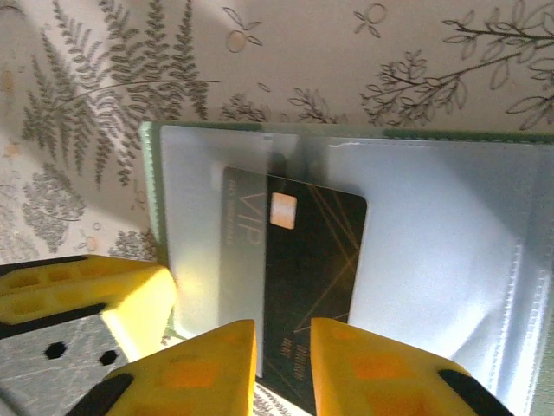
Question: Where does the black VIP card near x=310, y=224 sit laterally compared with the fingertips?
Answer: 0.009 metres to the right

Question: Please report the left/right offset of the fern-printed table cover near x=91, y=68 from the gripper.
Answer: 0.096 metres to the left

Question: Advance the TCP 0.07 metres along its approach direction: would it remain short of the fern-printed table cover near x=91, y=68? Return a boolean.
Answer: True

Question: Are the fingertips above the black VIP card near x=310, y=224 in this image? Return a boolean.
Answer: False

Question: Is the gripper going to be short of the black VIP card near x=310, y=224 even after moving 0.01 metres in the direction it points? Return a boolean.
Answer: True

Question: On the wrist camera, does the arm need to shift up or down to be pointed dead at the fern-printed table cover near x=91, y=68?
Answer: Up

